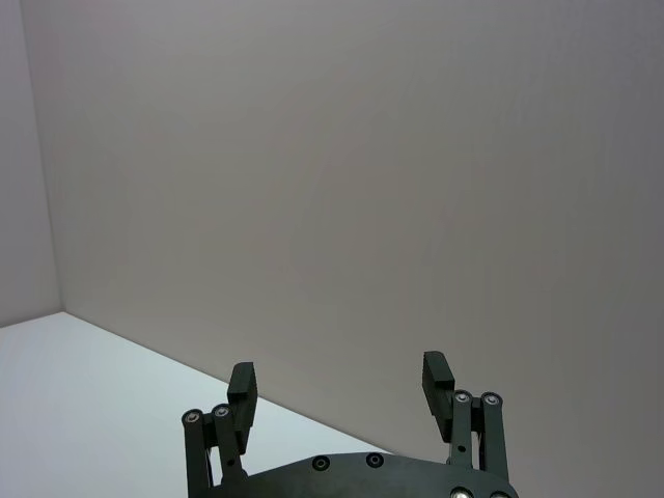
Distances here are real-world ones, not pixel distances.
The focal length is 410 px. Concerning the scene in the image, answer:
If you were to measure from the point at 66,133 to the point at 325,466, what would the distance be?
725mm

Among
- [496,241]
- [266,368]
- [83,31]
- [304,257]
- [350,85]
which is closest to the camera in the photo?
[496,241]

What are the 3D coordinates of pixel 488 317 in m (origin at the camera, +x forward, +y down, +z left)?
(0.343, 0.058, -0.134)

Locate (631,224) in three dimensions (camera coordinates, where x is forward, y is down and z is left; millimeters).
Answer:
(277, -17, -207)

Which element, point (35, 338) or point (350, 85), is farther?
point (35, 338)

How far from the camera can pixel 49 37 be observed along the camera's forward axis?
62.1 centimetres

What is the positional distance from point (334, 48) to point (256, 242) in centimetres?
22.1

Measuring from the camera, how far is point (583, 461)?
1.051 feet

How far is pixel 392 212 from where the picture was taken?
37.4 cm

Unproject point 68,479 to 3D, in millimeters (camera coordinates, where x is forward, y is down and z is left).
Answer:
(380, 216, 244)

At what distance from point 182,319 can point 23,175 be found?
0.39m

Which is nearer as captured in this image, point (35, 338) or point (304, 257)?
point (304, 257)

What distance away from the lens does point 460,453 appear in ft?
0.40

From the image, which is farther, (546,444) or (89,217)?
(89,217)

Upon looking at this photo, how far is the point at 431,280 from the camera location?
365 millimetres

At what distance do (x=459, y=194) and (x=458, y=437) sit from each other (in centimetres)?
24.6

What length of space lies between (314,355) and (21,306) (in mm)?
578

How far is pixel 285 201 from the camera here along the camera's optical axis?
44.0 cm

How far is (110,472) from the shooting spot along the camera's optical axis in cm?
38.9

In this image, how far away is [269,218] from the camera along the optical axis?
45.6cm

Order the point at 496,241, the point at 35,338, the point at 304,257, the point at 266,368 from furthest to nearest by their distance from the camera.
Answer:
the point at 35,338, the point at 266,368, the point at 304,257, the point at 496,241

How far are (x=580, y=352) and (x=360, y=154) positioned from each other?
24.4 centimetres

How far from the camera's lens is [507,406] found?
1.137 ft
